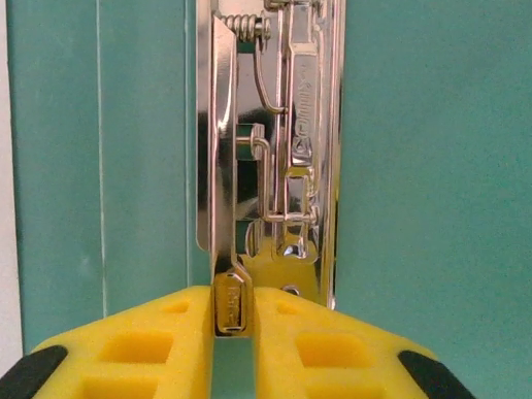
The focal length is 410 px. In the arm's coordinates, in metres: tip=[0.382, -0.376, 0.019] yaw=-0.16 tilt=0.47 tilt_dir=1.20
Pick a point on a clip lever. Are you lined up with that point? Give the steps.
Clip lever: pixel (233, 292)
Going straight down, the gripper lands at: (233, 307)
Offset right in the picture ≈ -0.001 m
Offset up in the picture ≈ 0.005 m
Picture right, in the arm's axes = (cos(yaw), sin(yaw)) = (cos(-0.16), sin(-0.16)) = (0.987, -0.159)
Picture up, in the arm's axes = (-sin(yaw), cos(yaw)) = (0.159, 0.987)
Move = offset right * picture right + offset up * picture up = -0.001 * (0.987, -0.159) + 0.005 * (0.159, 0.987) = (0.000, 0.005) m
New position = tip + move = (0.382, -0.376) + (0.000, 0.005) = (0.382, -0.371) m
Length of the move = sqrt(0.000^2 + 0.005^2) = 0.005 m
Lined up (within 0.02 m)? 0.005 < 0.02, so yes
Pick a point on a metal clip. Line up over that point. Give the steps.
Metal clip: pixel (298, 122)
Going straight down, the gripper lands at: (233, 307)
Offset right in the picture ≈ 0.013 m
Offset up in the picture ≈ 0.043 m
Picture right, in the arm's axes = (cos(yaw), sin(yaw)) = (cos(-0.16), sin(-0.16)) = (0.987, -0.159)
Picture up, in the arm's axes = (-sin(yaw), cos(yaw)) = (0.159, 0.987)
Move = offset right * picture right + offset up * picture up = 0.013 * (0.987, -0.159) + 0.043 * (0.159, 0.987) = (0.020, 0.040) m
New position = tip + move = (0.382, -0.376) + (0.020, 0.040) = (0.402, -0.336) m
Length of the move = sqrt(0.020^2 + 0.040^2) = 0.045 m
Lined up before moving (within 0.02 m)? 0.045 >= 0.02, so no
